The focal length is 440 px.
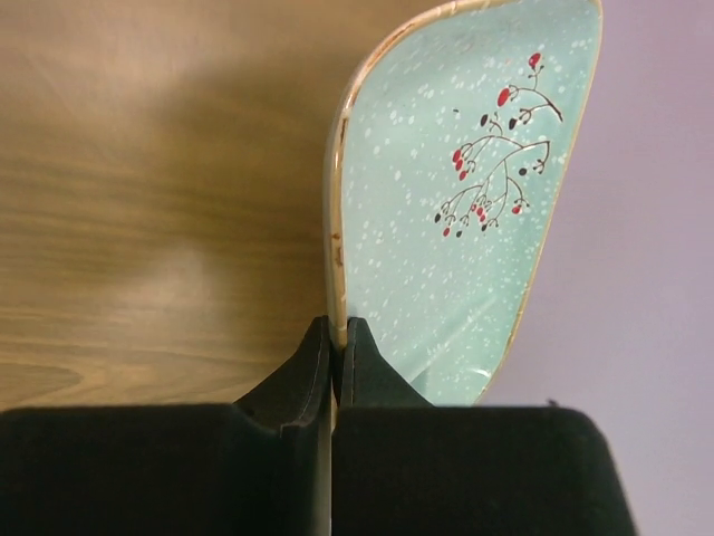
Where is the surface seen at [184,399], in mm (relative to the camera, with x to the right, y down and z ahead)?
(-91, 67, 226)

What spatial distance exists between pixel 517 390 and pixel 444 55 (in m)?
0.246

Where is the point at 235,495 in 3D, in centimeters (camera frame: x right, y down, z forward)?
(-1.1, 2.0, 3.8)

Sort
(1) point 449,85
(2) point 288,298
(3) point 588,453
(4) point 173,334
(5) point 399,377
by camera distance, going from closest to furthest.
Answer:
(3) point 588,453 → (5) point 399,377 → (1) point 449,85 → (4) point 173,334 → (2) point 288,298

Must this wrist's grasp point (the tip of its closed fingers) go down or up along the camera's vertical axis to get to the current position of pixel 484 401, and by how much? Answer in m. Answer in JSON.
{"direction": "down", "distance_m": 0.073}

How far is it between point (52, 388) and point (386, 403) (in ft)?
0.597

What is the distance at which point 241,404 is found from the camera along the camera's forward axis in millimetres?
79

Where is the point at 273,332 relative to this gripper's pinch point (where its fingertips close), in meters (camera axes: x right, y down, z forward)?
(-0.042, 0.015, 0.094)

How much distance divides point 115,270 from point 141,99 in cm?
7.3

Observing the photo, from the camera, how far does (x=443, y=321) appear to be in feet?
0.688

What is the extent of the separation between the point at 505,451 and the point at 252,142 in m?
0.201

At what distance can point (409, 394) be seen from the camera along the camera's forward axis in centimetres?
8.2

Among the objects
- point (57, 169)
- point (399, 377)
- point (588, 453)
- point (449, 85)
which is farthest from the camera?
point (57, 169)

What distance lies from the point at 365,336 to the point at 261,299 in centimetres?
12.4

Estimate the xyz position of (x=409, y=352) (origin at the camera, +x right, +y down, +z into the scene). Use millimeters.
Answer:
(22, 37, 197)

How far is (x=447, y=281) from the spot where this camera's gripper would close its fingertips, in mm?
69

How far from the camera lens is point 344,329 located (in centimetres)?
12.4

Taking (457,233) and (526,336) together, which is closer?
(457,233)

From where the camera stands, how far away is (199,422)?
3.3 cm

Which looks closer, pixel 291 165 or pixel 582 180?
pixel 291 165

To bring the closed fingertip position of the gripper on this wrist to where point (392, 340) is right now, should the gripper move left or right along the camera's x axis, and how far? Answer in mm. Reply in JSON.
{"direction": "right", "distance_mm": 19}

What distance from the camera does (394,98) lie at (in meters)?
0.124

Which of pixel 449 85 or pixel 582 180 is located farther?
pixel 582 180

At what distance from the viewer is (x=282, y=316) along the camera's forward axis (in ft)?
0.799

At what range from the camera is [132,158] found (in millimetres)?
182

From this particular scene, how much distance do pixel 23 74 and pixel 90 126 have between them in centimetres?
2.5

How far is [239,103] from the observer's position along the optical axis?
0.199 meters
